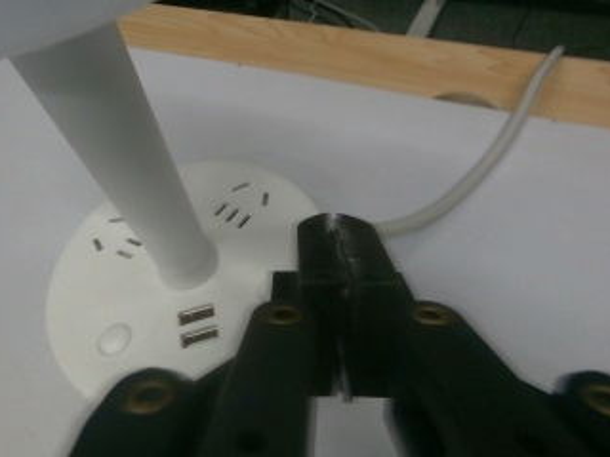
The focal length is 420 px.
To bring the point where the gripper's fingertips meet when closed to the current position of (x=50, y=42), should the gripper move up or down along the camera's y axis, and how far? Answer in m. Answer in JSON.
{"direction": "up", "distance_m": 0.030}

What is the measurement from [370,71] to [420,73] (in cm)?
3.6

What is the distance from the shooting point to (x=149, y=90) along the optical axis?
0.281 meters

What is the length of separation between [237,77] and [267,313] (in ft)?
0.806

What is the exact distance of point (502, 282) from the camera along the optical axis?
18.4 cm

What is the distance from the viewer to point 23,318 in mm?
185

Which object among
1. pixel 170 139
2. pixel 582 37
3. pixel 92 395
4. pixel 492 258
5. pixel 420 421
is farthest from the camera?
pixel 582 37

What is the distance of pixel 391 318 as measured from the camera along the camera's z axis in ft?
0.245

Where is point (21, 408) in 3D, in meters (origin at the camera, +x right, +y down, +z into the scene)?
(-0.114, 0.073, 0.162)

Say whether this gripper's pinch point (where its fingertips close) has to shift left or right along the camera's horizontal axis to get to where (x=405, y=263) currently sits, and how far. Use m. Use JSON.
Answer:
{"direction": "right", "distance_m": 0.041}

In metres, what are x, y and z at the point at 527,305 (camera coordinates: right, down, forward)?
(0.094, 0.033, 0.177)

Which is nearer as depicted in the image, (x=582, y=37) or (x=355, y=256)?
(x=355, y=256)

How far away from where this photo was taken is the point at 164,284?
157mm

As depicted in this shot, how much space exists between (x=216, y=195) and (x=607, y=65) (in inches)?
11.72

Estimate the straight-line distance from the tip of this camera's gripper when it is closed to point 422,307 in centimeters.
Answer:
4.2

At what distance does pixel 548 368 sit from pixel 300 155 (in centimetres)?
15.5

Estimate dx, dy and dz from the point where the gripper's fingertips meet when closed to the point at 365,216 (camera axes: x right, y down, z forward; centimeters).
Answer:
(2.5, -1.3, 9.6)

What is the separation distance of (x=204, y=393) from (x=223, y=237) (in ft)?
0.366

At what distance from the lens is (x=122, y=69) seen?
93 millimetres

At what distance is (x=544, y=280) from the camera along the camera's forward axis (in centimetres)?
18.3

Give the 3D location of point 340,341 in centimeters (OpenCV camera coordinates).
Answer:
(0.6, 2.1, 7.7)

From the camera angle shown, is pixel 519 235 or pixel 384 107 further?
pixel 384 107

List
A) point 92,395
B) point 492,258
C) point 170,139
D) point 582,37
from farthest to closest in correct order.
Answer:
point 582,37 → point 170,139 → point 492,258 → point 92,395

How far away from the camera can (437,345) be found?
0.212 feet

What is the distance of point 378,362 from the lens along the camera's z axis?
3.02 inches

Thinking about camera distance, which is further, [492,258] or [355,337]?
[492,258]

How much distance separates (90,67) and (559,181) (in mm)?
218
